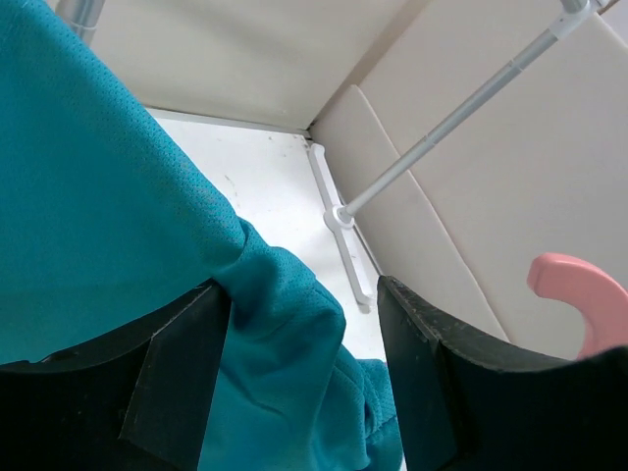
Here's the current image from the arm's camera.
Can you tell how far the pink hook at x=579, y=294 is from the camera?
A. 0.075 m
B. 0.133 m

B

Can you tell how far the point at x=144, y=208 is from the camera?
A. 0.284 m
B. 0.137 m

B

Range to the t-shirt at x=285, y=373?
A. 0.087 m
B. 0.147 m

B

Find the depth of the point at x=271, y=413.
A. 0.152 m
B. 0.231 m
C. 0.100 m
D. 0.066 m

A

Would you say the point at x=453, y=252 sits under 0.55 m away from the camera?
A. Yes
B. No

B

